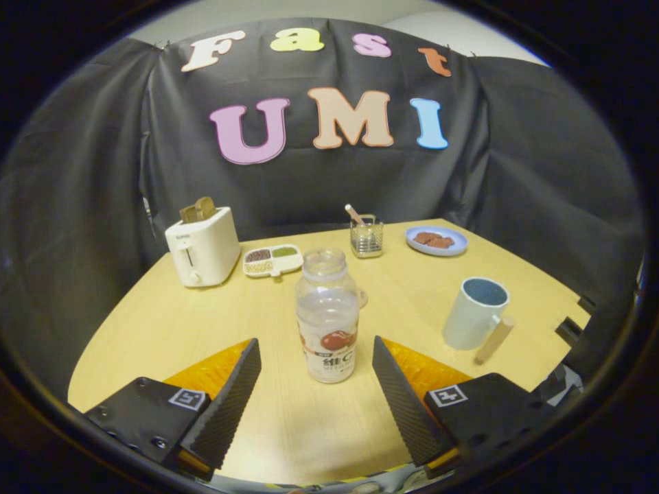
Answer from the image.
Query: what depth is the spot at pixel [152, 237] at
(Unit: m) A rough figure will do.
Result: 0.70 metres
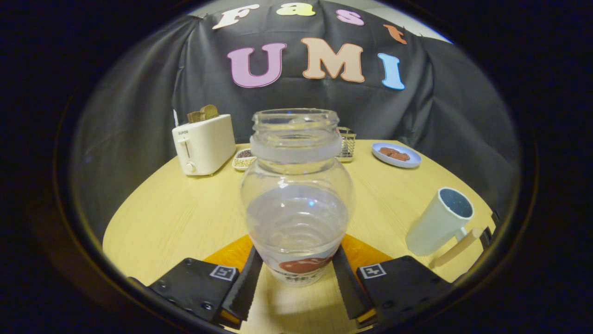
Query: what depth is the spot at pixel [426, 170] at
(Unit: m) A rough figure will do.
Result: 0.39 metres
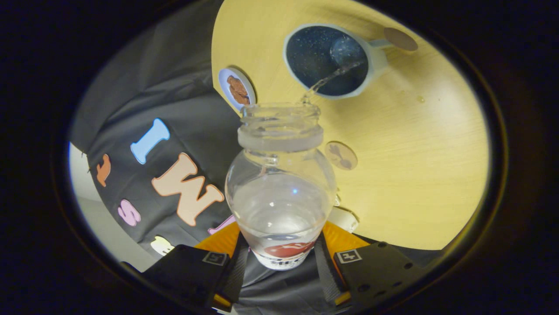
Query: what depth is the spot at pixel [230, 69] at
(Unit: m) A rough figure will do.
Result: 0.31 metres
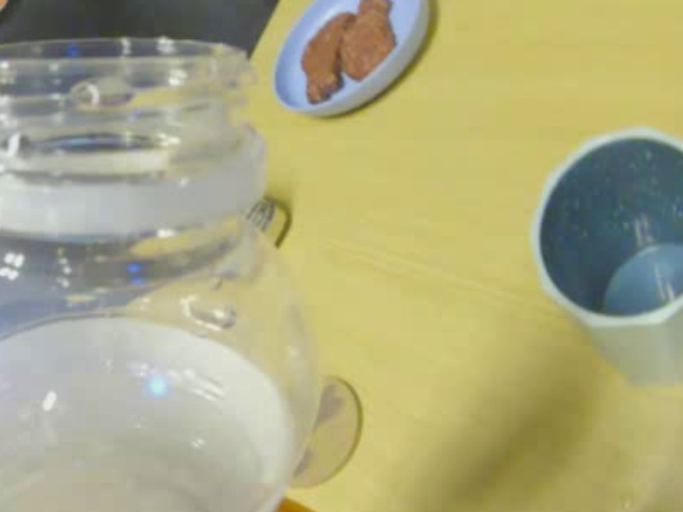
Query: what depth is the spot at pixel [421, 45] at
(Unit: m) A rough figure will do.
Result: 0.51 metres
